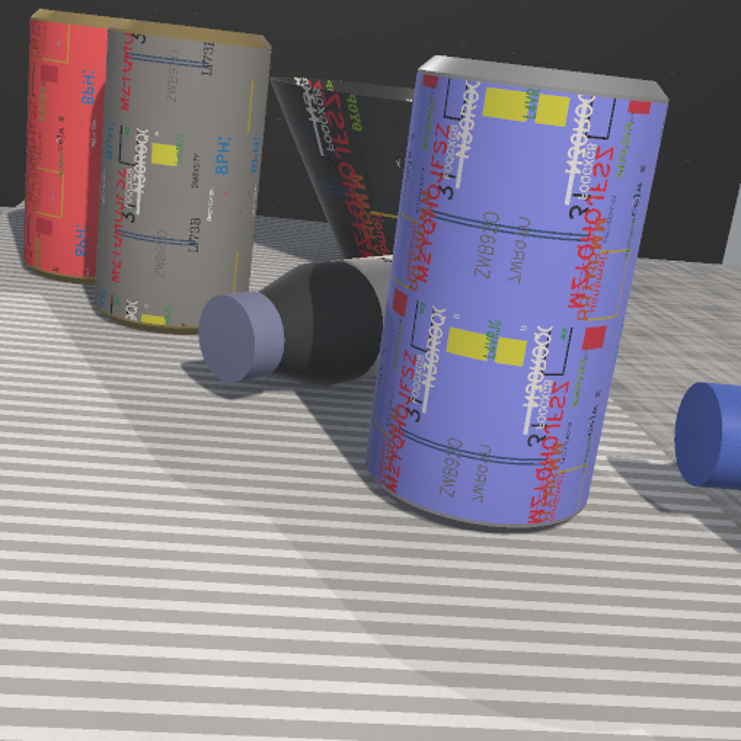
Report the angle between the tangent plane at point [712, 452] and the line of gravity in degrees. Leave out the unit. 1
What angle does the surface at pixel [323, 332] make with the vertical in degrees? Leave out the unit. 11
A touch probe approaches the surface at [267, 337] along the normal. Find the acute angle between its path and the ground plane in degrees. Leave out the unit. 16
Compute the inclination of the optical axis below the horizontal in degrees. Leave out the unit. 18
